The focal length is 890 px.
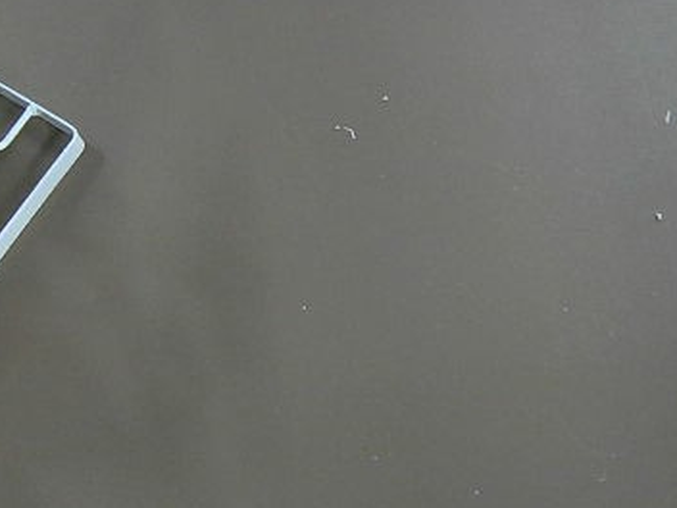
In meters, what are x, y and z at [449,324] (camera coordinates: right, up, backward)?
(0.052, -0.033, -0.422)

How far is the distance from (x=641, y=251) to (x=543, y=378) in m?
0.082

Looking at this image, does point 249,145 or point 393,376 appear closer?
point 393,376

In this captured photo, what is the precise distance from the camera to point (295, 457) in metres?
0.404

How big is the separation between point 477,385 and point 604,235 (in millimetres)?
99

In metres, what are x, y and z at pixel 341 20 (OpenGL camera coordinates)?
(0.002, 0.121, -0.464)

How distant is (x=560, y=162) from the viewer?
446 millimetres

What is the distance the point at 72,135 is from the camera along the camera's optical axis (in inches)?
17.21

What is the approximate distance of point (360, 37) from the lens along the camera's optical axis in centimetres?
46.2

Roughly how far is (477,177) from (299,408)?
14.3 centimetres

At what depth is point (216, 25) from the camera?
461 millimetres

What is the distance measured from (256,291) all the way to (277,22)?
5.61 inches

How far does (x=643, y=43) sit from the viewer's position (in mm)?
466

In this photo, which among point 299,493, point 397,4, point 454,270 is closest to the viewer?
point 299,493

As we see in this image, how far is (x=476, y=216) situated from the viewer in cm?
43.7

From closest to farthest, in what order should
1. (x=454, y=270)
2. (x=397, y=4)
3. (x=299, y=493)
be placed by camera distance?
(x=299, y=493) → (x=454, y=270) → (x=397, y=4)

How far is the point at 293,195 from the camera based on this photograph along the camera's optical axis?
438mm

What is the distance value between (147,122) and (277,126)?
0.064 m

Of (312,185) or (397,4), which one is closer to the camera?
(312,185)

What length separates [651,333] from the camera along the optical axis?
42.4 cm

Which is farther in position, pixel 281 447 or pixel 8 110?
pixel 8 110

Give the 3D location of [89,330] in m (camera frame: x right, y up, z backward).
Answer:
(-0.114, -0.035, -0.418)

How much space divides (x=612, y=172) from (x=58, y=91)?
0.915 feet
